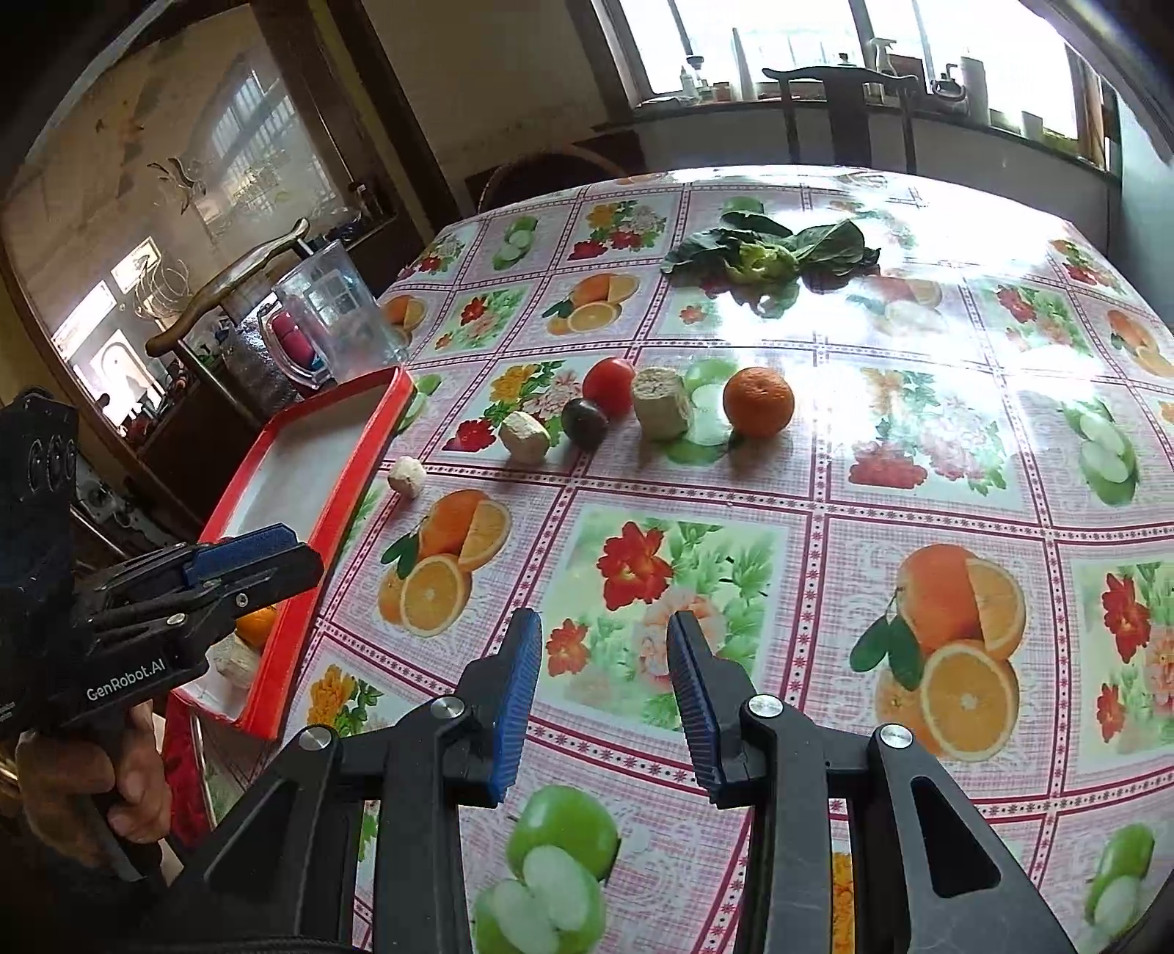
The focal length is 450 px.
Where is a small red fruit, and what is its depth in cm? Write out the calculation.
Location: (609, 382)
Endpoints: (605, 412), (611, 357)
Size in the image = √((611 - 605)² + (412 - 357)²) = 55 px
True size ≈ 3.2 cm
Depth = focal length × true size / size in the image = 450 × 3.2 / 55 = 26.2 cm
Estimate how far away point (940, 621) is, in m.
0.135
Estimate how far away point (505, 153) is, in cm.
137.8
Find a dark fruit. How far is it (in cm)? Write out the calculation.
Location: (585, 422)
Endpoints: (561, 412), (605, 434)
Size in the image = √((605 - 561)² + (434 - 412)²) = 49 px
True size ≈ 2.7 cm
Depth = focal length × true size / size in the image = 450 × 2.7 / 49 = 24.8 cm
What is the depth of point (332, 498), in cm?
25.2
